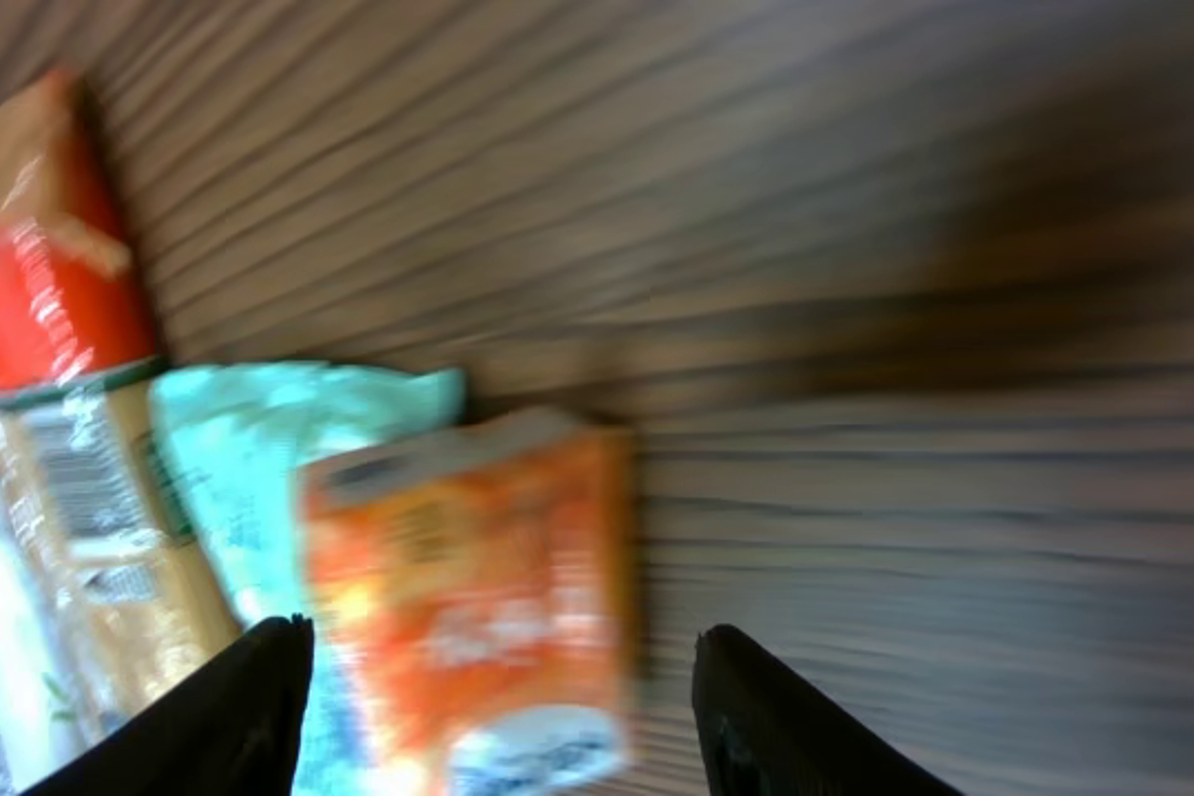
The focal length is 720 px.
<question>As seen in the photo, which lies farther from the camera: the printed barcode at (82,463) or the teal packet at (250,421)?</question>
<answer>The farther one is the printed barcode.</answer>
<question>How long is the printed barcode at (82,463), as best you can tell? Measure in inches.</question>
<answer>I'd put the printed barcode at (82,463) at 1.4 inches.</answer>
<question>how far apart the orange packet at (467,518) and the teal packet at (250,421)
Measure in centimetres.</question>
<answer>They're about 6.8 centimetres apart.</answer>
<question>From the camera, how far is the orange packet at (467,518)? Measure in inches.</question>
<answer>The depth is 4.5 inches.</answer>
